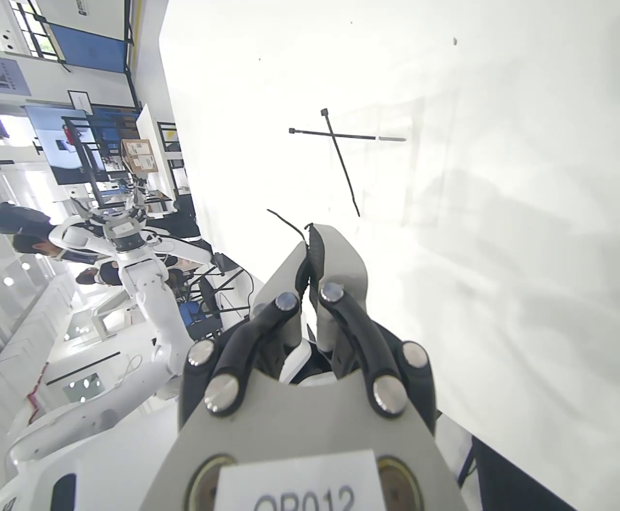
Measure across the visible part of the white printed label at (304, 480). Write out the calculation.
True size ≈ 3.2 cm
Edge pixels: (218, 480), (379, 480)
Size in the image = 379 - 218 = 161 px
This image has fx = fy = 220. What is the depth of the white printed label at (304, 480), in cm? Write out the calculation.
Depth = focal length * true size / size in the image = 220 * 3.2 / 161 = 4.4 cm
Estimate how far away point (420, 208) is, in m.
0.175
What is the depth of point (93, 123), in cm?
335.5
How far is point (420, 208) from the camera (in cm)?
17.6
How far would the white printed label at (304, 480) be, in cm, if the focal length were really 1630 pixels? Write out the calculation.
Depth = focal length * true size / size in the image = 1630 * 3.2 / 161 = 32.4 cm
